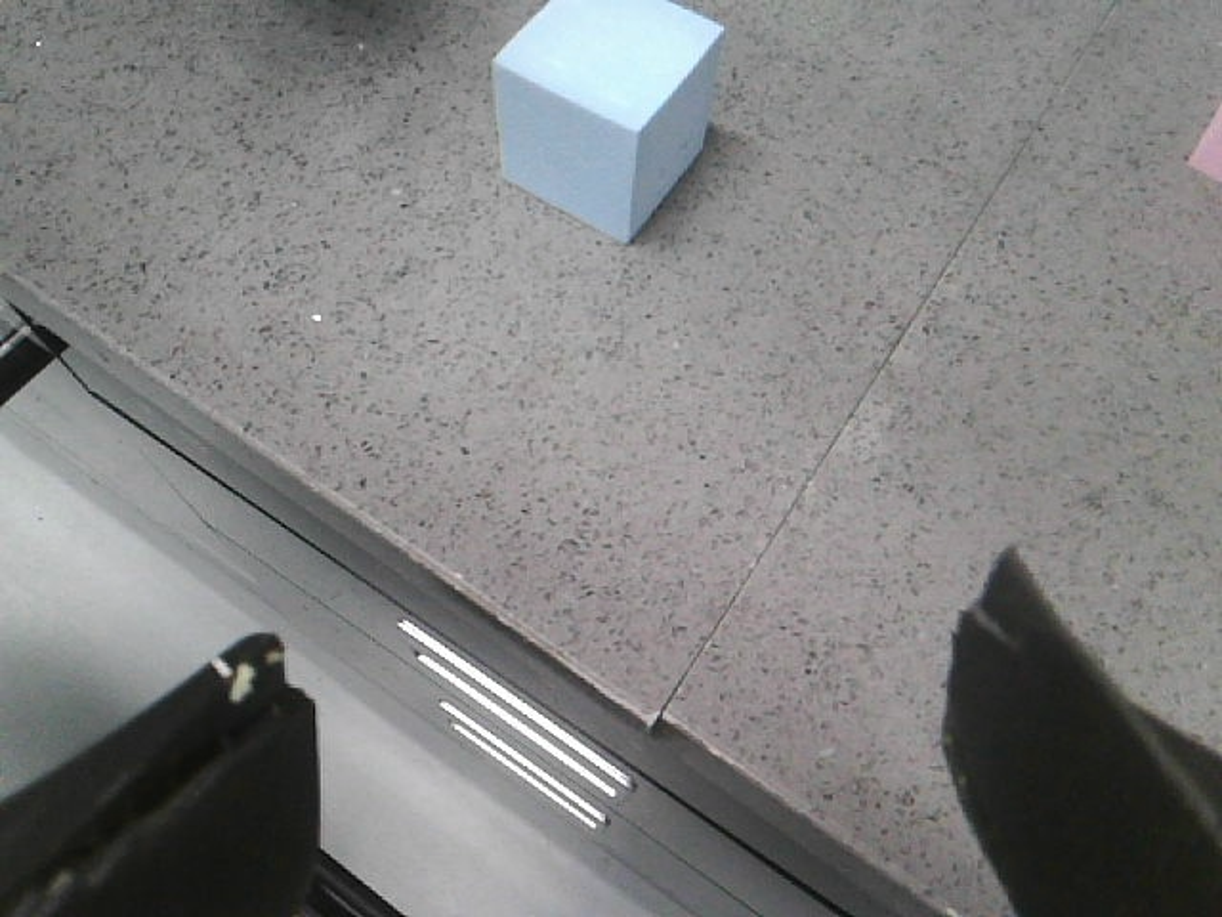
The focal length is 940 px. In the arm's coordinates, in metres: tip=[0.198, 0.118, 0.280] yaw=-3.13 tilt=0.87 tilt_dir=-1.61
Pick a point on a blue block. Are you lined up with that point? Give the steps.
Blue block: at (604, 81)
Going straight down, the gripper lands at: (596, 847)
Offset right in the image ≈ 0.003 m
Offset up in the image ≈ 0.228 m
Image right, in the arm's axes = (cos(yaw), sin(yaw)) = (cos(-3.13), sin(-3.13)) = (-1.000, -0.012)
Image up, in the arm's axes = (-sin(yaw), cos(yaw)) = (0.012, -1.000)
Move = offset right * image right + offset up * image up = 0.003 * (-1.000, -0.012) + 0.228 * (0.012, -1.000) = (0.000, -0.228) m
Target = tip + move = (0.198, 0.118) + (0.000, -0.228) = (0.198, -0.110) m
Length of the move = sqrt(0.000^2 + (-0.228)^2) = 0.228 m
Lined up (within 0.02 m)? 0.228 >= 0.02, so no
